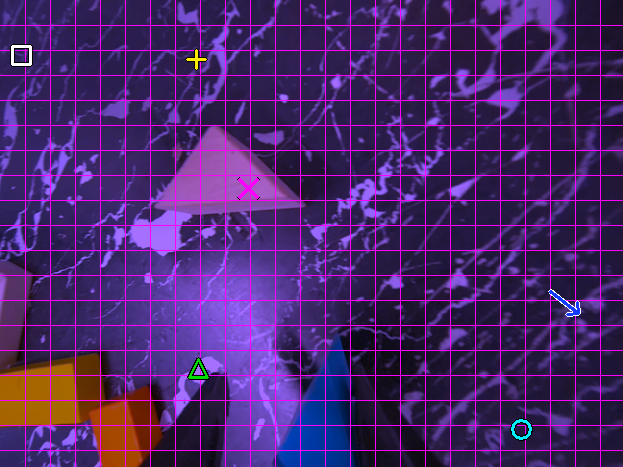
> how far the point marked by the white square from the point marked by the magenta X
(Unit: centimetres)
21.8 cm
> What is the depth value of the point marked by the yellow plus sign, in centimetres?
13.4 cm
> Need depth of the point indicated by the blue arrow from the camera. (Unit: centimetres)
9.6 cm
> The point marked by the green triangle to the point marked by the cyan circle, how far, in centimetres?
13.5 cm
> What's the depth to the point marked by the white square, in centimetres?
16.7 cm
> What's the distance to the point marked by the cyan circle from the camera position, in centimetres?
9.9 cm
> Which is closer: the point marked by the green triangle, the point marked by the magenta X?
The point marked by the magenta X
